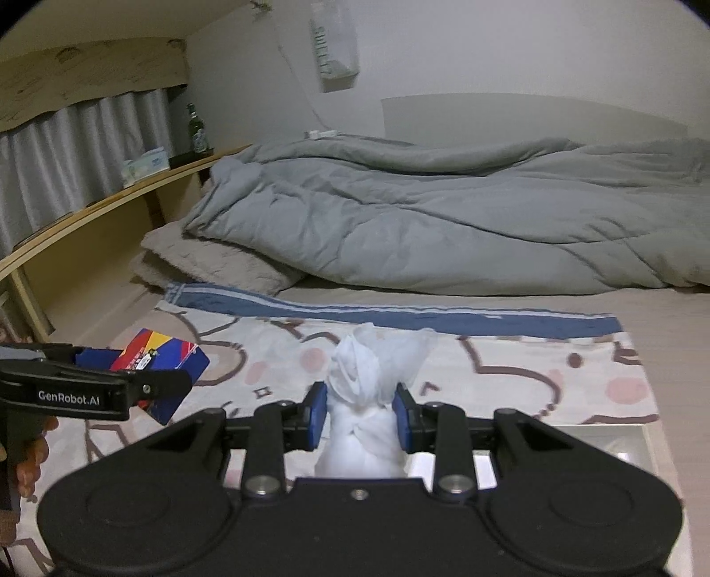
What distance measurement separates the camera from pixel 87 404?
111 mm

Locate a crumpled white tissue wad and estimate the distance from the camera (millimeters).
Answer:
[368, 391], 126 millimeters

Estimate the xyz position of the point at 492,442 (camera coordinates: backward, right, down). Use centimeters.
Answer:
(-8.4, 3.7, 3.9)

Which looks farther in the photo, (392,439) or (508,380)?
(508,380)

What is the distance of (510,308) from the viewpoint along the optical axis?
22.08 inches

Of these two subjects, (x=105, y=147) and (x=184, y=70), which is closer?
(x=105, y=147)

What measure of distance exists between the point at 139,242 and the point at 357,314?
955 millimetres

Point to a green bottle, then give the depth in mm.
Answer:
[197,131], 1098 mm

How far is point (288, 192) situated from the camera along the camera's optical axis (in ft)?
2.523

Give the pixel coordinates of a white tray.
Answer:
(598, 444)

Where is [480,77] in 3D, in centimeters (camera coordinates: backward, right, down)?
(-83.9, 38.8, -75.8)

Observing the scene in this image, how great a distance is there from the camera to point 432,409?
0.322ft

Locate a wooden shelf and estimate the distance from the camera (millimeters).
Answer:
[111, 199], 668 millimeters

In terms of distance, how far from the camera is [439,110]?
939mm

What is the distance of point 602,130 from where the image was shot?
75.7 centimetres

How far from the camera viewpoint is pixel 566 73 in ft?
2.368

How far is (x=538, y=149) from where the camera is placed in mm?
785

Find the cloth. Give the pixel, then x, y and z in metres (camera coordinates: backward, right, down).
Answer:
[532,368], at (-0.415, 0.238, 0.085)

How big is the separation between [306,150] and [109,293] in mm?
768

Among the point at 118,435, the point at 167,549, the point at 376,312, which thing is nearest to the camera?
the point at 167,549

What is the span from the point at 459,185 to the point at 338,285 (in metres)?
0.377

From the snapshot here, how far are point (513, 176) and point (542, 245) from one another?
0.902 ft
